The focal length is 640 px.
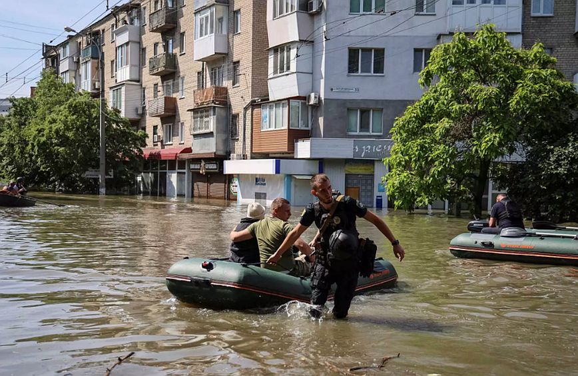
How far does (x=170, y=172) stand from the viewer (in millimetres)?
47625

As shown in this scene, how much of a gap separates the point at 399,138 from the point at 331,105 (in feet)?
27.6

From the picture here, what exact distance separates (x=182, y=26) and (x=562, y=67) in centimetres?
2605

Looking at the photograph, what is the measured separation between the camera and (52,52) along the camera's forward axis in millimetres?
73938

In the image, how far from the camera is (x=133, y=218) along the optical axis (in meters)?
23.7

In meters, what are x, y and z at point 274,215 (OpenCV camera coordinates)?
(-0.20, 0.38, 8.55)

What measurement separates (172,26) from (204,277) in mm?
41193

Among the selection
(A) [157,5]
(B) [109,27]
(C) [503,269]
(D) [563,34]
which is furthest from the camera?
(B) [109,27]

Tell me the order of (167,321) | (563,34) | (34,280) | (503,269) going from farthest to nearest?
1. (563,34)
2. (503,269)
3. (34,280)
4. (167,321)

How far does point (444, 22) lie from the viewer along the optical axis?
1272 inches

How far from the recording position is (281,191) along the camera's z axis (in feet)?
117

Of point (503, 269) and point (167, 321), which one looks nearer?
point (167, 321)

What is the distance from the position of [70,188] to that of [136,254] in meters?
36.6

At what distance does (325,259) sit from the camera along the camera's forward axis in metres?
7.13

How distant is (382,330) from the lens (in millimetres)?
7285

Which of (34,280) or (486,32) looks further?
(486,32)

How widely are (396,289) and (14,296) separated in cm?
561

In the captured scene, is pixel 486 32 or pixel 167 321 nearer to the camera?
pixel 167 321

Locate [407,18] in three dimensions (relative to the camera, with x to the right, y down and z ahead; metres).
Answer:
(6.10, -8.73, 32.88)

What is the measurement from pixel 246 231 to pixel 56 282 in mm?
3394

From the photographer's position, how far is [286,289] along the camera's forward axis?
317 inches

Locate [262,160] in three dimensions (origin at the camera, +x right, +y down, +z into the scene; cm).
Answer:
(-151, -156, 3562)

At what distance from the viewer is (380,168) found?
3338 cm
